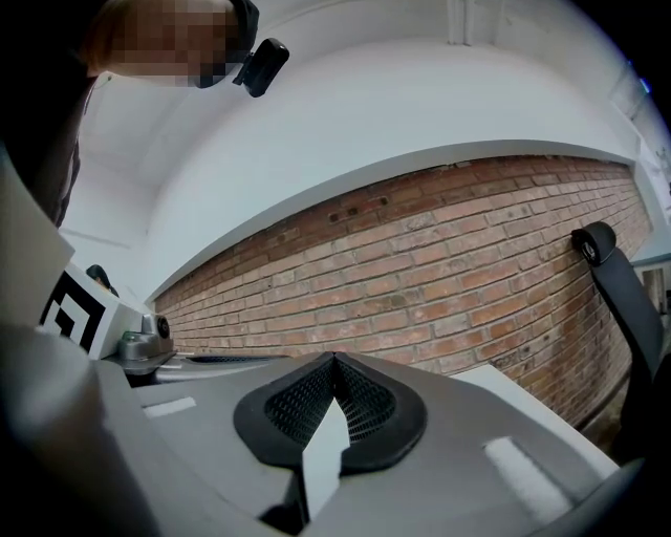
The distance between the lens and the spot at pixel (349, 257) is 21.0 inches.
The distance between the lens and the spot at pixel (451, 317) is 15.8 inches.
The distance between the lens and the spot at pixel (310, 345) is 21.0 inches.
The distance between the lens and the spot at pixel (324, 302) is 21.3 inches.
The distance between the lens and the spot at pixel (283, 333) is 22.7 inches.
